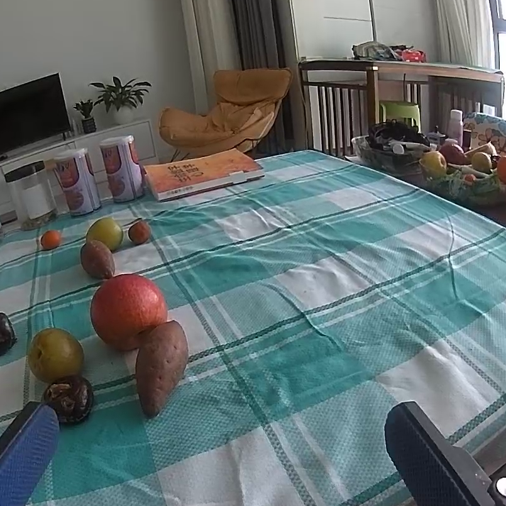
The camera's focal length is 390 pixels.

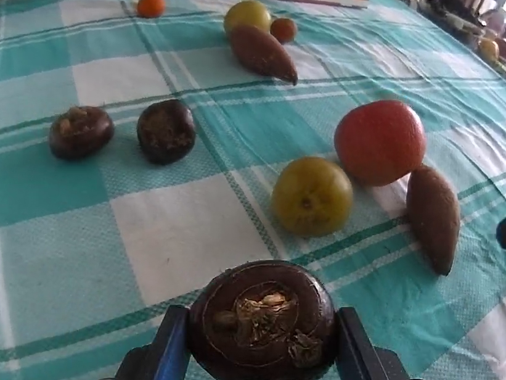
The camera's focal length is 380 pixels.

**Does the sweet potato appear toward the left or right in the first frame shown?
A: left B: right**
A: left

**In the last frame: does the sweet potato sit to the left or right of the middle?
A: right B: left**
A: right

